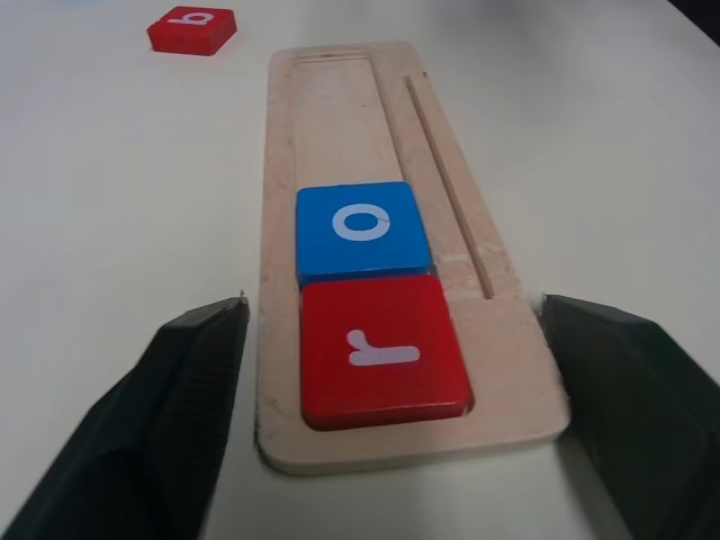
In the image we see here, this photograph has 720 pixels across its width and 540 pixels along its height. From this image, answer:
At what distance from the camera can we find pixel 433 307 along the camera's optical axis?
0.093m

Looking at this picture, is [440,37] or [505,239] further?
[440,37]

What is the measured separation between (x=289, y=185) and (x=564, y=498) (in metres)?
0.101

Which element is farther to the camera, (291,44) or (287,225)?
(291,44)

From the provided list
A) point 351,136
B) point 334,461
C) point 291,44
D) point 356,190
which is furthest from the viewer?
point 291,44

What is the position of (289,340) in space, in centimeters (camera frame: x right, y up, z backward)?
(-1.5, -1.5, -9.4)

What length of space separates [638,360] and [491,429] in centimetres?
2.8

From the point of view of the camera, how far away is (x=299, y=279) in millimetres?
101

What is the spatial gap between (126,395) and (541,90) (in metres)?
0.176

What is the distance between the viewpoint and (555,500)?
3.10 inches

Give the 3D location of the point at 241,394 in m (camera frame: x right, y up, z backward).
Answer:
(-0.025, -0.027, -0.095)

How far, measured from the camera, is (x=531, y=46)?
0.197m

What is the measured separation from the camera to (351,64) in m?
0.180

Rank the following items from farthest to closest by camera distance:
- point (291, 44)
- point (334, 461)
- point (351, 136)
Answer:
point (291, 44)
point (351, 136)
point (334, 461)

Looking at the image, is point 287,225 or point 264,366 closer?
point 264,366

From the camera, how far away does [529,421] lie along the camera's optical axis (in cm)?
8.2

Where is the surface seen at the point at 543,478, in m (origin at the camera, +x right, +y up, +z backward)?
(0.034, -0.039, -0.081)

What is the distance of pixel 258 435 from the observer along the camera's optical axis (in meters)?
0.082

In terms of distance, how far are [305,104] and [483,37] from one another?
0.329 ft

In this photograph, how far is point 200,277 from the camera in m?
0.114

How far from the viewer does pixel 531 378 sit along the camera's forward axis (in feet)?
0.286

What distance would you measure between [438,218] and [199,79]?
12.8cm

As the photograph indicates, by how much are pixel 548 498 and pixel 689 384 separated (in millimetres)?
32
